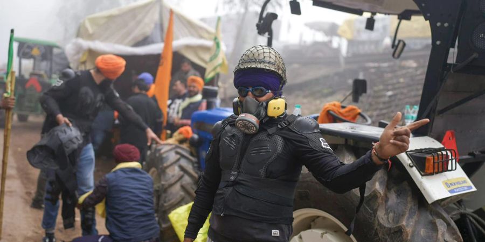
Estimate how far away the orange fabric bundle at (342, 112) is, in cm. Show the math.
Opposite edges: (319, 112), (361, 111)
Actual span ~ 39.1 cm
Span in pixels = sqrt((361 - 319)**2 + (112 - 111)**2) = 42 px
Focal length ~ 490 px
Depth = focal length * actual span / span in pixels = 490 * 39.1 / 42 = 456.2 cm
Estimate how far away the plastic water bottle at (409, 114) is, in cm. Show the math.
Opposite edges: (408, 104), (408, 124)
Actual span ~ 23.8 cm
Span in pixels = 124 - 104 = 20 px
Depth = focal length * actual span / span in pixels = 490 * 23.8 / 20 = 583.1 cm
